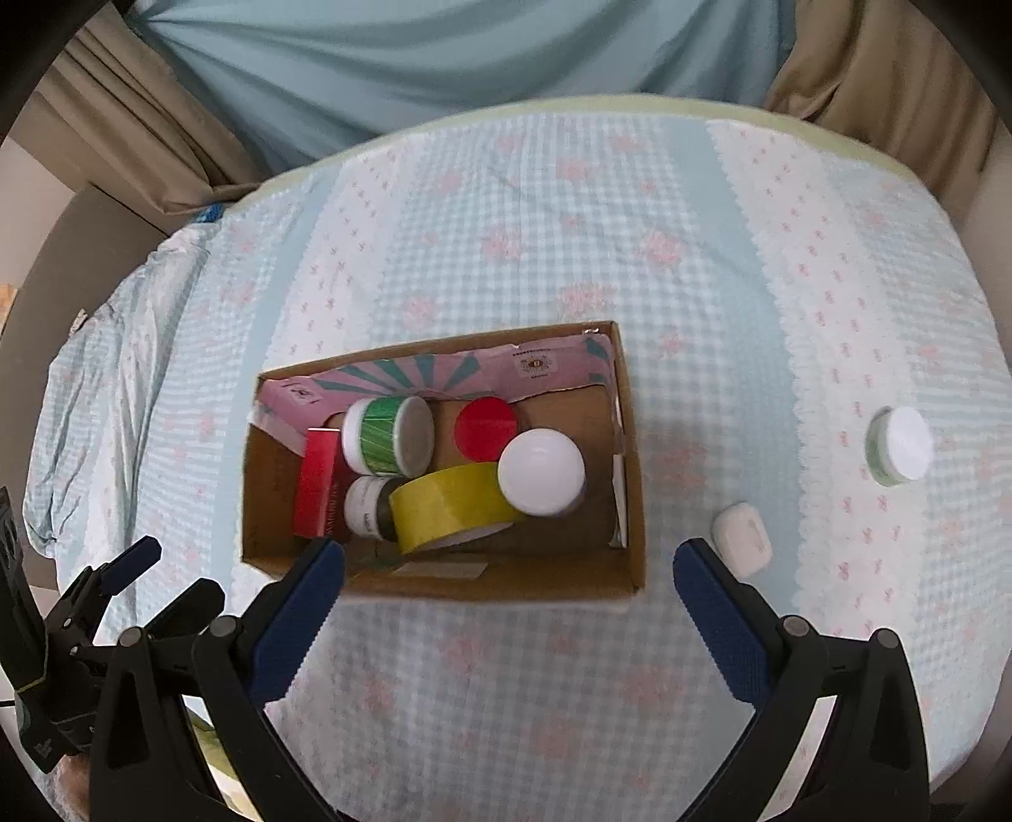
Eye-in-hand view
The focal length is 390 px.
Side to side, the width of the white-capped bottle is about 4.8 cm.
Of the small white case and the white-capped bottle, the shallower in depth is the white-capped bottle.
distance from the bed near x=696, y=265 to the red-lidded jar near x=485, y=429 is roughly 25.7 cm
